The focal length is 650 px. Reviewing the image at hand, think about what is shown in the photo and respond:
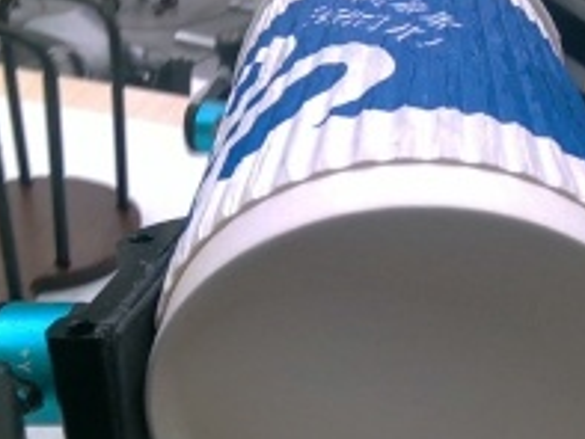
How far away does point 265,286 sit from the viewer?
68 mm

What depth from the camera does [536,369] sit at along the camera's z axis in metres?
0.069

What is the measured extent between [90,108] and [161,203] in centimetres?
17.1

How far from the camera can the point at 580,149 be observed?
0.077 meters

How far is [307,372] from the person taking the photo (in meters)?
0.073

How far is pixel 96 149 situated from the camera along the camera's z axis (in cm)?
48.8

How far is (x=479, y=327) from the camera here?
0.067 metres

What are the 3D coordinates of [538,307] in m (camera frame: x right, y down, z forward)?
(0.026, 0.009, 0.065)

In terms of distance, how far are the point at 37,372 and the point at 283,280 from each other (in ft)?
0.115

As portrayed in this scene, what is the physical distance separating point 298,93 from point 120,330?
0.037m

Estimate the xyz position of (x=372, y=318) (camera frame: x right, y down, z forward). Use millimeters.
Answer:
(9, 11, 68)

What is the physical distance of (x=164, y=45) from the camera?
2.741m

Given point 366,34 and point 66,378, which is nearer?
point 66,378

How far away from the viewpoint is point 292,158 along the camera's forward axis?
73mm

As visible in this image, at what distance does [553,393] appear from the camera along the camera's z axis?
0.070 meters

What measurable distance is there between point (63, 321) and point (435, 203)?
0.046 meters

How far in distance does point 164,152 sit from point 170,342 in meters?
0.438

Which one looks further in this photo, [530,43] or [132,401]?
[530,43]

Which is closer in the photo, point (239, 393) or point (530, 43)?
point (239, 393)

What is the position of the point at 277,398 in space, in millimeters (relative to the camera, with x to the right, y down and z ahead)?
(-2, 21, 75)
